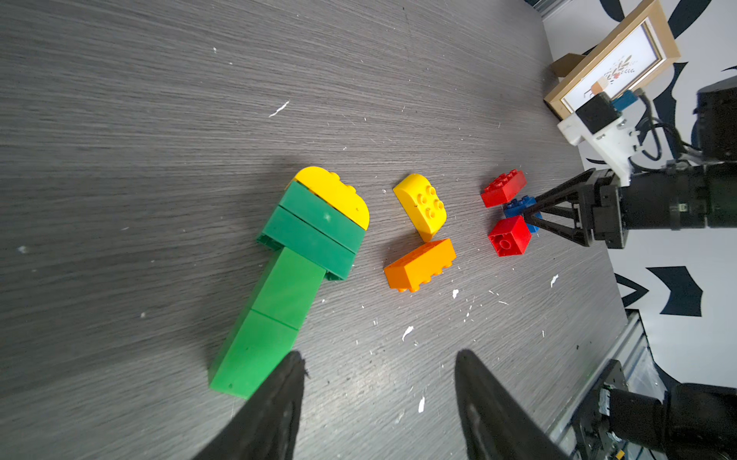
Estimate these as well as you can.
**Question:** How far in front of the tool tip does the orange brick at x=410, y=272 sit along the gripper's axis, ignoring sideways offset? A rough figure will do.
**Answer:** 0.11 m more.

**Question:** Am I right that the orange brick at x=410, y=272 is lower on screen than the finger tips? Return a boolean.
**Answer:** False.

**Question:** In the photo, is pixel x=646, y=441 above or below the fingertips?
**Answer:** In the photo, pixel x=646, y=441 is below the fingertips.

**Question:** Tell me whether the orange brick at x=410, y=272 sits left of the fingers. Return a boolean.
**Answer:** false

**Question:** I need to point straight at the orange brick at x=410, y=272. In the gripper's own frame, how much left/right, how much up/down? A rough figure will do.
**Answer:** Go 0.03 m to the right and 0.04 m down.

